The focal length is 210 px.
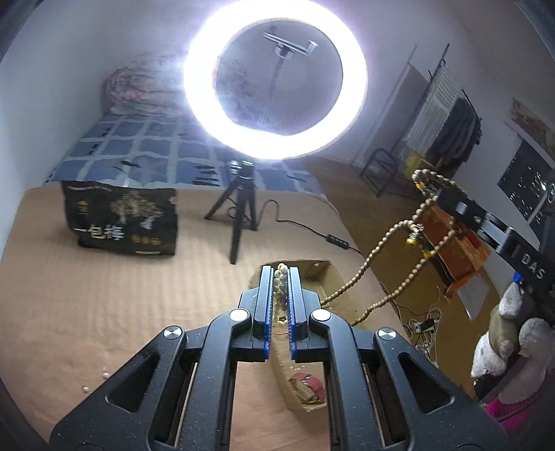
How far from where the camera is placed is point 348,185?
1.760 m

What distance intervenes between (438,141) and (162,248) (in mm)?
2478

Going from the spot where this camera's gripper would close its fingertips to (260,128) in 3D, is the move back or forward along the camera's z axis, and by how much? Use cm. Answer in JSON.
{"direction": "forward", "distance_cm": 17.3}

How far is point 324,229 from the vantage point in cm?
61.7

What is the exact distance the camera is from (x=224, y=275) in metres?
0.395

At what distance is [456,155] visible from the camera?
64.69 inches

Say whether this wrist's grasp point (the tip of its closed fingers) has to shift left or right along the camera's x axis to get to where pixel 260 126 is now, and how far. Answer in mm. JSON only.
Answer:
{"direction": "left", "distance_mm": 27}

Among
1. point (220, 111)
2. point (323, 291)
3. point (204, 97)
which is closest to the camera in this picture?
point (204, 97)

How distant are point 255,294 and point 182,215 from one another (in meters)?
0.422

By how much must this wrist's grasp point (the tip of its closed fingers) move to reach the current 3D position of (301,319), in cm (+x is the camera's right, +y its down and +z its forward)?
(0.9, 0.5, -5.4)

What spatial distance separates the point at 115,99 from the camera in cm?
66.1

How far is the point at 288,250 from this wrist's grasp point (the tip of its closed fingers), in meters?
0.376

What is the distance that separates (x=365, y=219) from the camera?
1.449 meters

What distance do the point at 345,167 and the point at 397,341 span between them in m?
2.179

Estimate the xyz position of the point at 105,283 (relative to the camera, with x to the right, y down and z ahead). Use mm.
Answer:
(-308, 116, 274)

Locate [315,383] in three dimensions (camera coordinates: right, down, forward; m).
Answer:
(0.053, 0.234, 0.234)

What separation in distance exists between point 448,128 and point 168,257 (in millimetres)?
2504

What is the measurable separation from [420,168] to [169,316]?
7.732ft

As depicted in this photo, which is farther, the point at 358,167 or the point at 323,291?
the point at 358,167

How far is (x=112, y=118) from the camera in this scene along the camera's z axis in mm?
696

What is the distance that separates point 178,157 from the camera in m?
0.644

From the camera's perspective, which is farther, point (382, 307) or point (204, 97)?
point (382, 307)

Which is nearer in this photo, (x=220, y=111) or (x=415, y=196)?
(x=220, y=111)

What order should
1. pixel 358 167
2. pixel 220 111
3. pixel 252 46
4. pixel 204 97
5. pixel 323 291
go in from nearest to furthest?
pixel 204 97, pixel 220 111, pixel 323 291, pixel 252 46, pixel 358 167

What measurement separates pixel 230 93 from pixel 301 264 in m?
0.872

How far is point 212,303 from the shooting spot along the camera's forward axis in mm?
344

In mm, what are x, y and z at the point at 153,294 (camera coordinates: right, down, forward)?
(-217, 131, 307)
